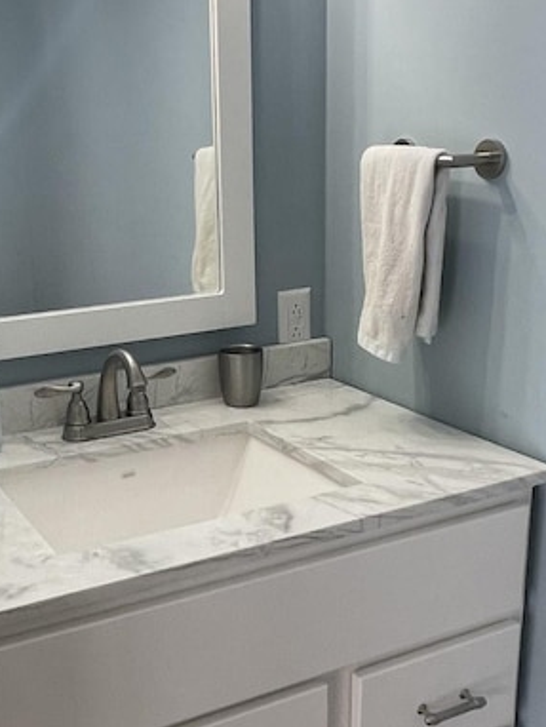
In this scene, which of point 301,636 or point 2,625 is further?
point 301,636

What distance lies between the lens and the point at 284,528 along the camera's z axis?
1.17 m

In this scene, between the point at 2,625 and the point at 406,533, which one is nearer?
the point at 2,625

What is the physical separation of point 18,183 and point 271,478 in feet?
1.97

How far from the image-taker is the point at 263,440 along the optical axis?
1564 mm

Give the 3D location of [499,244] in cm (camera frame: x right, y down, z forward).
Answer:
(32, -17, 143)

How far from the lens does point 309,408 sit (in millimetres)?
1692

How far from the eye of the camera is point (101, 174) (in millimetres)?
1571

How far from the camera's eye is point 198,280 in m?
1.68

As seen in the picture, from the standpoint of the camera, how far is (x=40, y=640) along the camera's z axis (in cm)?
103

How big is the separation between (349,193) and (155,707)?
0.97 metres

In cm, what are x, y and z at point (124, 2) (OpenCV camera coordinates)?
(-23, -56, 155)

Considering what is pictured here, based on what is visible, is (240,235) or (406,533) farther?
(240,235)

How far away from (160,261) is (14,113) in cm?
33

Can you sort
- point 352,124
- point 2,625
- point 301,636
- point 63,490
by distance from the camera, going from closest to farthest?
1. point 2,625
2. point 301,636
3. point 63,490
4. point 352,124

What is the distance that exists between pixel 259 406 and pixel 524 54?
0.70m

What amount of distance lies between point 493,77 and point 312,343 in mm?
601

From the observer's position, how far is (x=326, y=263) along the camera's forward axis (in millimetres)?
1821

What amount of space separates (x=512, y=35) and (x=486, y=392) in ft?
1.65

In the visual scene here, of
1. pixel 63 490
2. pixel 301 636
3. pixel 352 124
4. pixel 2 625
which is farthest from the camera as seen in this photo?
pixel 352 124

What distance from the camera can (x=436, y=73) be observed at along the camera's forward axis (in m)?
1.50

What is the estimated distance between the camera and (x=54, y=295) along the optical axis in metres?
1.55

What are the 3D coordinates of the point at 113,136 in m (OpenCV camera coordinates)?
(-0.26, -0.36, 1.58)
